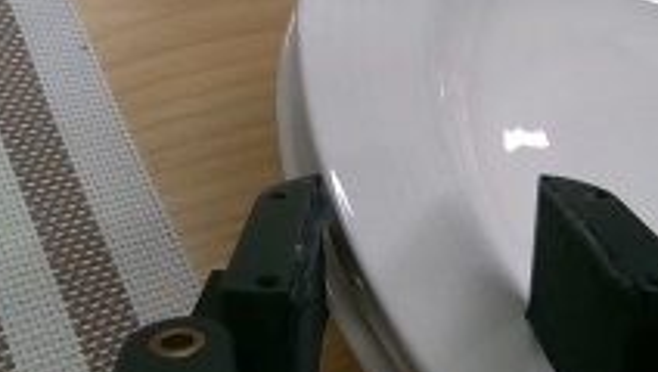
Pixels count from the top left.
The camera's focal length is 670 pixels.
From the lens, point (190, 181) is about 15 cm away.
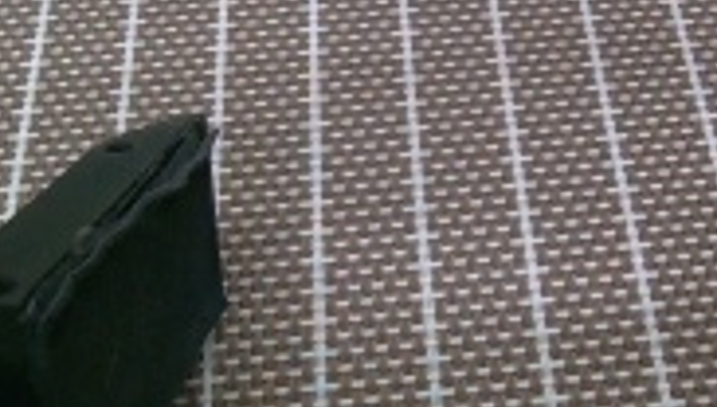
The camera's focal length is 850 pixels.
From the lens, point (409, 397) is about 10 cm away.
